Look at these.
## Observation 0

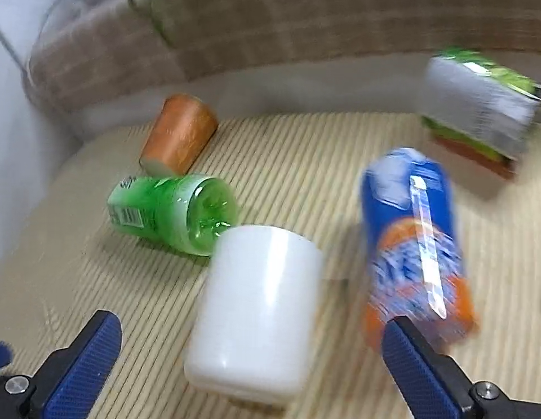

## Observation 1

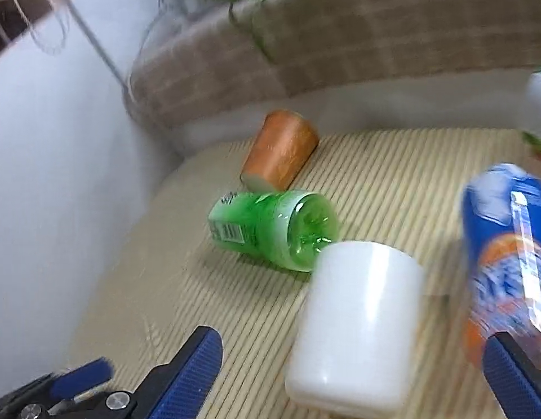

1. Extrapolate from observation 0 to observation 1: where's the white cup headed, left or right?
right
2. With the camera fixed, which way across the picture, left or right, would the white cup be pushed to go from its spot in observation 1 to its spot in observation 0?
left
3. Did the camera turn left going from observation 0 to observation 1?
yes
